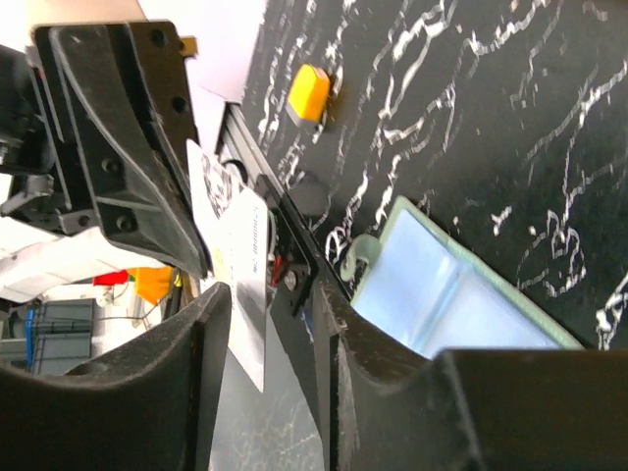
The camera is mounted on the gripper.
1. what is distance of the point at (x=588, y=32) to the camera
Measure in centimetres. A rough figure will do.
20 centimetres
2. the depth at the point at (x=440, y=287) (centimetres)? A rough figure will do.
26 centimetres
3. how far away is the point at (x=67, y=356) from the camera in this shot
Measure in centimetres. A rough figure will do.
253 centimetres
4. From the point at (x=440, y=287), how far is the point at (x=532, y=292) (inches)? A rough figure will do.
2 inches
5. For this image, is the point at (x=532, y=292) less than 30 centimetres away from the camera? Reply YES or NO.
YES
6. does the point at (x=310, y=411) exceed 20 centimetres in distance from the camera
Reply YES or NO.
YES
